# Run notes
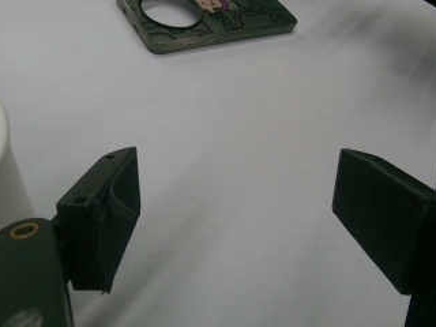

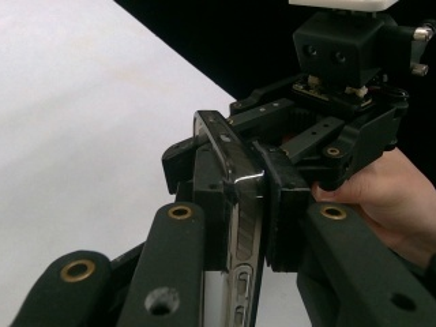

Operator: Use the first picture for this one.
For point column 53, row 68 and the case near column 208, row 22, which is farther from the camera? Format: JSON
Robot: {"answer": "case near column 208, row 22"}
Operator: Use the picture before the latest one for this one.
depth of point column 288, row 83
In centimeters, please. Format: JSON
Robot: {"answer_cm": 25.6}
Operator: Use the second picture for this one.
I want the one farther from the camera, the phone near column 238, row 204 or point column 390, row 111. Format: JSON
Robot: {"answer": "point column 390, row 111"}
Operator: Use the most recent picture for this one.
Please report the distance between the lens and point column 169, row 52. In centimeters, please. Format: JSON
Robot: {"answer_cm": 46.3}
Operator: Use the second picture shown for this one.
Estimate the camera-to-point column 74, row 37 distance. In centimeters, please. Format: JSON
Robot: {"answer_cm": 36.2}
